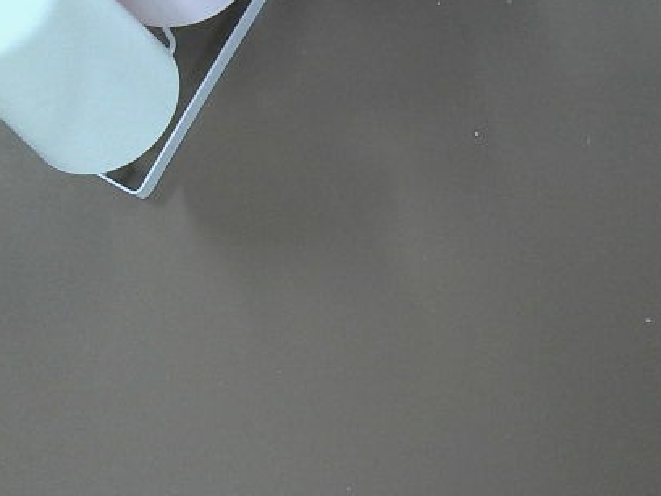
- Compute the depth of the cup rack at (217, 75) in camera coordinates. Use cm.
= 43.1
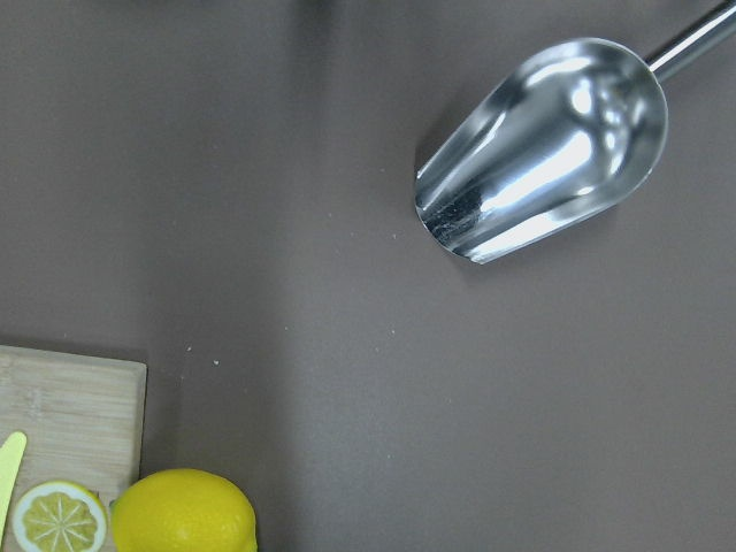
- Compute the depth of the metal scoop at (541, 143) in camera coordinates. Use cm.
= 31.7
